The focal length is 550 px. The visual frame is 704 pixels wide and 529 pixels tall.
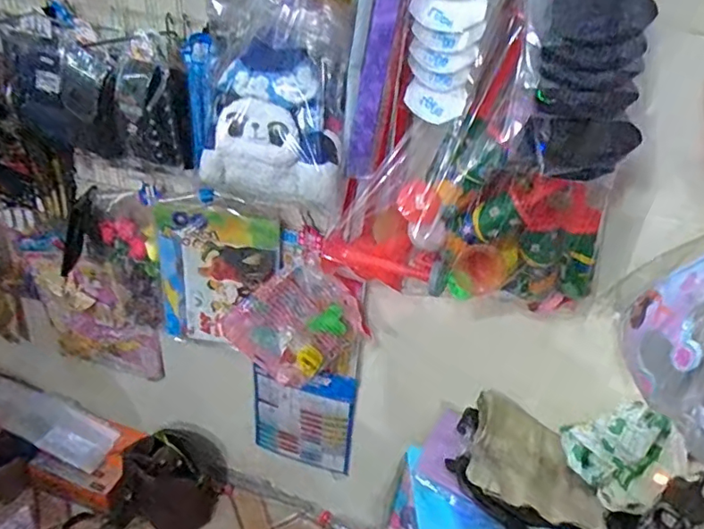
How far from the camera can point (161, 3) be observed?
872mm

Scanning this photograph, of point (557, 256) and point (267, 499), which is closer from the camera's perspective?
point (557, 256)

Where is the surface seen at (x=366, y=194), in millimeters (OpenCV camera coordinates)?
(22, -107, 839)

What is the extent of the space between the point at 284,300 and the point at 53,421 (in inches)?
37.08

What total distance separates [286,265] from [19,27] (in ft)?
1.917

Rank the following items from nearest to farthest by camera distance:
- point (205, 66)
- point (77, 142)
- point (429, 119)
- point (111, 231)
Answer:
point (429, 119)
point (205, 66)
point (77, 142)
point (111, 231)

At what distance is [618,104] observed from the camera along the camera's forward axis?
643 mm

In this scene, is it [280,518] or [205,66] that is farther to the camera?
[280,518]

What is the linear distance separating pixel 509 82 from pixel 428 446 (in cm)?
68.1

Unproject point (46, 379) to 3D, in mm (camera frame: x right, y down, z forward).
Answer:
(-844, 317, 1523)

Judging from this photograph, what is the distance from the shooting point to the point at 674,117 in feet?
2.358

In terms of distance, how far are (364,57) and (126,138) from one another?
40.0 centimetres

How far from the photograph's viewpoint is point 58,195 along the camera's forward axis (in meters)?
1.091

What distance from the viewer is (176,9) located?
867 mm

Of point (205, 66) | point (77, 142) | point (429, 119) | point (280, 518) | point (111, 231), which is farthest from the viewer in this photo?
point (280, 518)

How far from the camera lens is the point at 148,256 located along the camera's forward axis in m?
1.093

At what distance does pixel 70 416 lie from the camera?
5.043 ft

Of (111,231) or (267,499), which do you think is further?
(267,499)

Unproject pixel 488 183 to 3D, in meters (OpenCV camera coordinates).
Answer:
(0.177, -0.105, 0.719)

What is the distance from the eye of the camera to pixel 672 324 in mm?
646

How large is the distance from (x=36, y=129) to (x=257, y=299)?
1.646 feet

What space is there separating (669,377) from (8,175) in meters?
1.137

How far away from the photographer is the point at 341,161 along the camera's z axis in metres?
0.788
